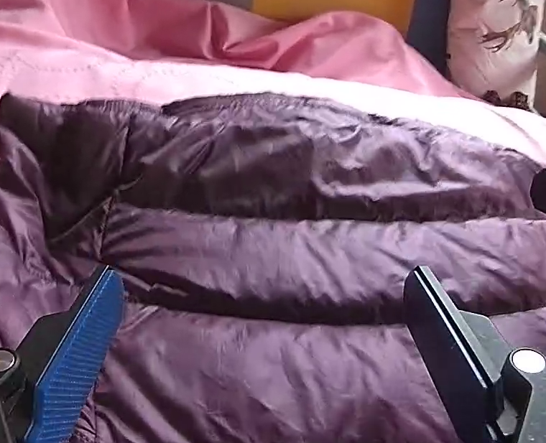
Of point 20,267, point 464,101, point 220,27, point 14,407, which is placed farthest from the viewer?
point 220,27

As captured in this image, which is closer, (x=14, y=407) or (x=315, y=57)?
(x=14, y=407)

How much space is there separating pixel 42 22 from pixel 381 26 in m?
0.686

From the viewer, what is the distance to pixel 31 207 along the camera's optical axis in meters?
0.185

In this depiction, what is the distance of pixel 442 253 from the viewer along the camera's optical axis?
0.669 ft

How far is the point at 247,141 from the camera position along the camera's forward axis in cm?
21.6

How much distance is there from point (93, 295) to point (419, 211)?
0.543ft

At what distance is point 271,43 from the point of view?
0.829 m

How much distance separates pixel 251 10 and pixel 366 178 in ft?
2.654

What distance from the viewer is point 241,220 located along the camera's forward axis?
0.196m

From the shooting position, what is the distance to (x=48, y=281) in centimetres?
16.0

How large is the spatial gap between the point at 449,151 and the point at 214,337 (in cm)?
16.5

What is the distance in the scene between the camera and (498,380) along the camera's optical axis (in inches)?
2.96

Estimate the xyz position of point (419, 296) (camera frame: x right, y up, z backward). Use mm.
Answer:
(38, -20, -110)

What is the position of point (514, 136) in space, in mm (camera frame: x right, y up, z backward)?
(269, 86, -436)

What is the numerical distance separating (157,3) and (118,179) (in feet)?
2.512

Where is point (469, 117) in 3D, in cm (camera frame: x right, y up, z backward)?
(21.7, 10.9, -44.6)

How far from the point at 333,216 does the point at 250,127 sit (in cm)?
6.2

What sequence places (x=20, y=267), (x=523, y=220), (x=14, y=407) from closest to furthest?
(x=14, y=407) → (x=20, y=267) → (x=523, y=220)

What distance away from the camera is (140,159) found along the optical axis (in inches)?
8.01

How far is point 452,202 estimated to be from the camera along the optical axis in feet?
0.730

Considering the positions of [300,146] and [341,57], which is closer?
[300,146]

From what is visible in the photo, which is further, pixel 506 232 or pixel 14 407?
pixel 506 232
